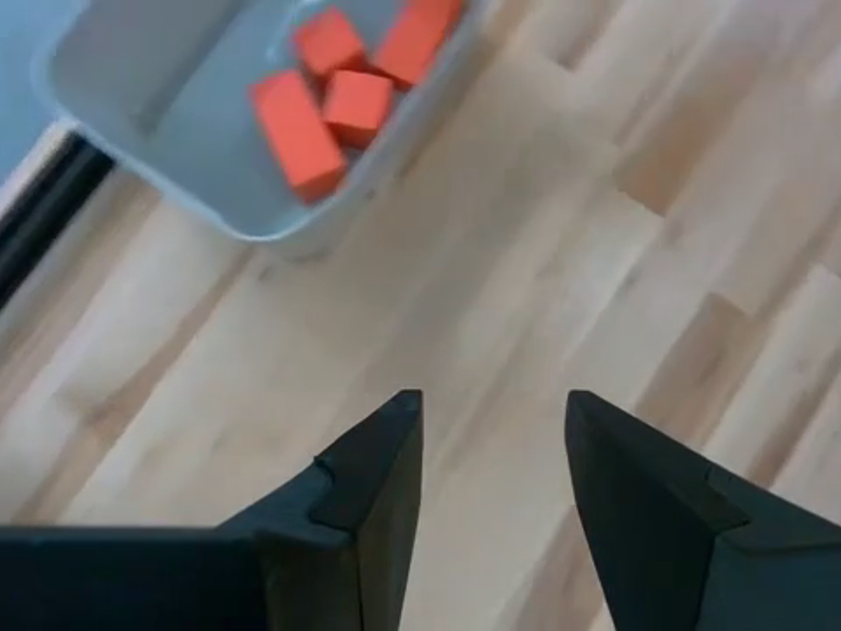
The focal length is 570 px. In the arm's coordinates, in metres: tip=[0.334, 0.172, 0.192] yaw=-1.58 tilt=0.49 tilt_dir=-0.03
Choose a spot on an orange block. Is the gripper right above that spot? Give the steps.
Orange block: at (302, 142)
Where the gripper would land: (468, 409)
Error right in the image ≈ -0.085 m
Error up in the image ≈ 0.133 m
Image right, in the arm's axes = (cos(yaw), sin(yaw)) = (cos(-1.58), sin(-1.58)) = (-0.009, -1.000)
Image up, in the arm's axes = (-sin(yaw), cos(yaw)) = (1.000, -0.009)
Move = error right × image right + error up × image up = -0.085 × (-0.009, -1.000) + 0.133 × (1.000, -0.009) = (0.134, 0.084) m
New position = tip + move = (0.334, 0.172) + (0.134, 0.084) = (0.468, 0.256) m
Distance to move = √(0.134² + 0.084²) = 0.158 m
Lined up (within 0.02 m)? 0.158 ≥ 0.02, so no
